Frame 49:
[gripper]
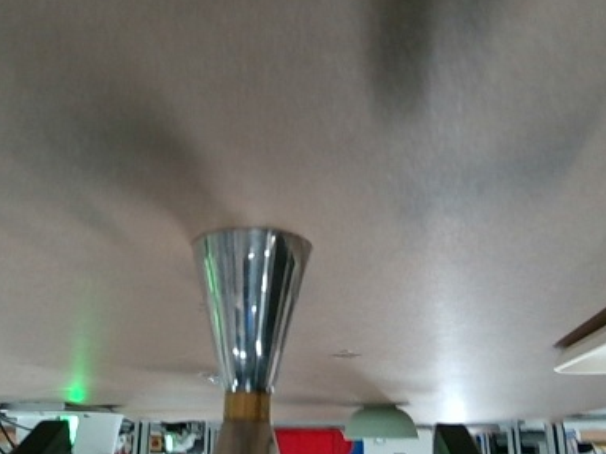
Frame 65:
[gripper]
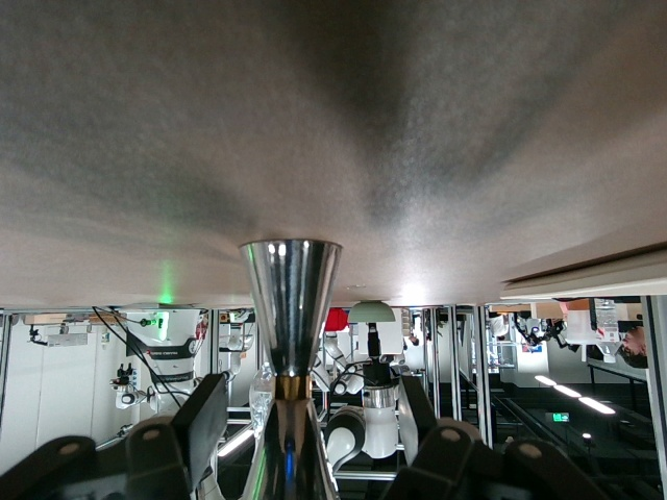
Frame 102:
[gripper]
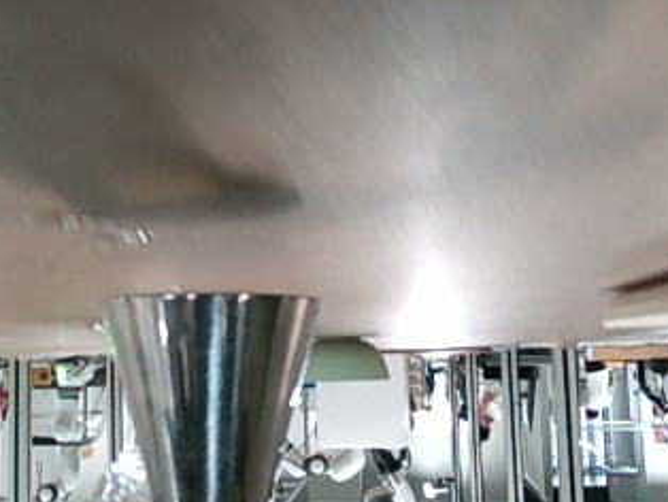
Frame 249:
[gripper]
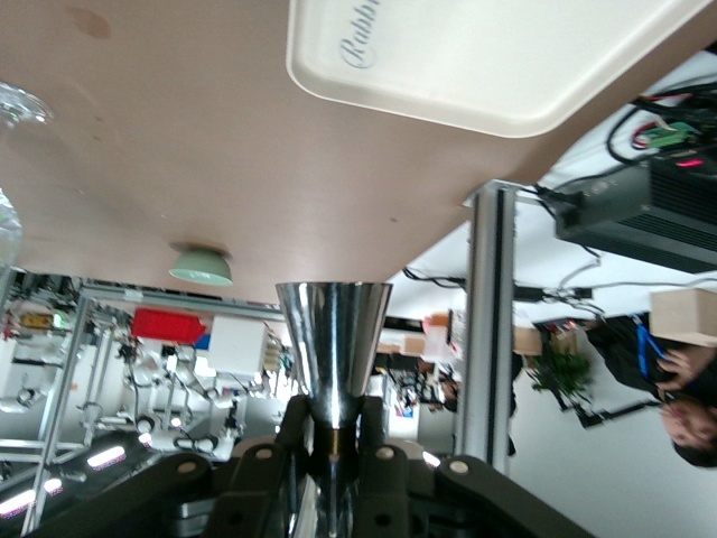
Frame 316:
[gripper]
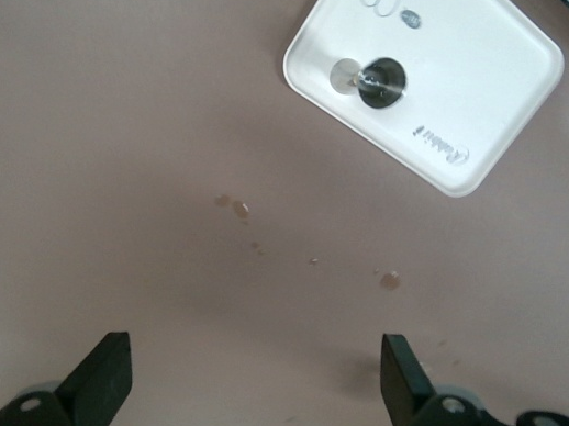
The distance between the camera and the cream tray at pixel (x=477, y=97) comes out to 0.528 metres.
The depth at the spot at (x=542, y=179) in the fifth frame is 0.591 metres.
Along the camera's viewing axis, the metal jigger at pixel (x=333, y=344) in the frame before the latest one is 0.134 metres out.
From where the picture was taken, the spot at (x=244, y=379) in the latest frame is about 0.632 metres away.
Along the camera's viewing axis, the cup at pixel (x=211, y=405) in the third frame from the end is 0.129 metres out.
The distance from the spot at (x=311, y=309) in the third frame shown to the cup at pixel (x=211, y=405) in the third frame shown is 0.024 metres.
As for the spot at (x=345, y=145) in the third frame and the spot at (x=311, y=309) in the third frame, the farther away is the spot at (x=311, y=309) in the third frame.
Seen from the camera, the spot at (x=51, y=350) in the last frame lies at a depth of 0.563 metres.
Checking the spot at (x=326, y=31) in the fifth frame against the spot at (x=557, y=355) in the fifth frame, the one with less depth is the spot at (x=326, y=31) in the fifth frame.
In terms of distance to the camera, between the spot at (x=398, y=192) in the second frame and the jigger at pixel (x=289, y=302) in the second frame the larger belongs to the jigger at pixel (x=289, y=302) in the second frame.
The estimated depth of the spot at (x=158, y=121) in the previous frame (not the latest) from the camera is 0.440 metres.
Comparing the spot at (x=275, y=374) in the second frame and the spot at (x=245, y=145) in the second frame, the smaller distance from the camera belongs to the spot at (x=245, y=145) in the second frame.
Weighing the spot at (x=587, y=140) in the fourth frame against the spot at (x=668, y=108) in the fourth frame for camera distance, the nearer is the spot at (x=668, y=108) in the fourth frame.
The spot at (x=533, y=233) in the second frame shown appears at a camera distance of 0.140 metres.
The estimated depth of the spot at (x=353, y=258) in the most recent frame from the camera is 0.587 metres.
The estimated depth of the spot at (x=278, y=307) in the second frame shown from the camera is 0.144 metres.
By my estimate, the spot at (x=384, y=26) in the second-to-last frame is 0.286 metres from the camera.
